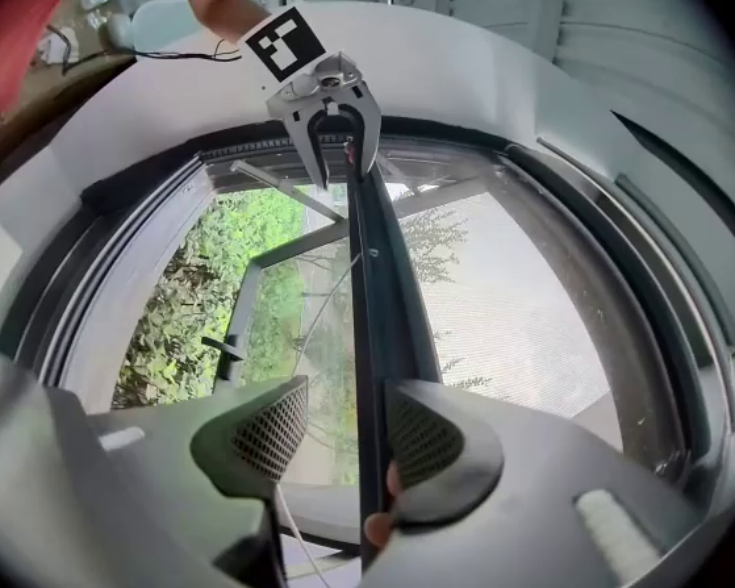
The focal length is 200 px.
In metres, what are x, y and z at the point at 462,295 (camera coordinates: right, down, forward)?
(0.172, 0.004, 0.353)

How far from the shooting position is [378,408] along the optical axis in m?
0.10

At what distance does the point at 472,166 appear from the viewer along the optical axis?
0.42m

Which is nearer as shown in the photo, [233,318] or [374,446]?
[374,446]

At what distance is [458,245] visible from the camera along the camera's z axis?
40.8 centimetres

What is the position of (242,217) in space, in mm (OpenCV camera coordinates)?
(-505, -310, 688)

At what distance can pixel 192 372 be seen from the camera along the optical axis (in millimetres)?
428

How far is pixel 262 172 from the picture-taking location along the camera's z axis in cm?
38.9

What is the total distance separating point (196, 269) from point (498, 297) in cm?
75.1

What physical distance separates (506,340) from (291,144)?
534 millimetres

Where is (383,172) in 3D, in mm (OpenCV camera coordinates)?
(44, -291, 439)

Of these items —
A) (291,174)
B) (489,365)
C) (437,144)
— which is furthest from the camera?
(291,174)

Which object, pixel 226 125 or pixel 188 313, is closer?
pixel 226 125

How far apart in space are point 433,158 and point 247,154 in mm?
417

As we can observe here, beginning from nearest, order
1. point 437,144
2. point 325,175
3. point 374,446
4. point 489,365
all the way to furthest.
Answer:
point 374,446, point 325,175, point 489,365, point 437,144

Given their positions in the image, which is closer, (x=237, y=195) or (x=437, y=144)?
(x=437, y=144)

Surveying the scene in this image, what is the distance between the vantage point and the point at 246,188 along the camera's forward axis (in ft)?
1.40

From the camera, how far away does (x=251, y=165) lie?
1.202ft

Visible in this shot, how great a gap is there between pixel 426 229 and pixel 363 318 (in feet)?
1.34

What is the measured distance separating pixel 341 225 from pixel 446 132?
0.35 metres

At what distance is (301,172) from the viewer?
41.7 cm

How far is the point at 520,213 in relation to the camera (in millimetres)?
371

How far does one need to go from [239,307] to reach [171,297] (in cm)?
19.0
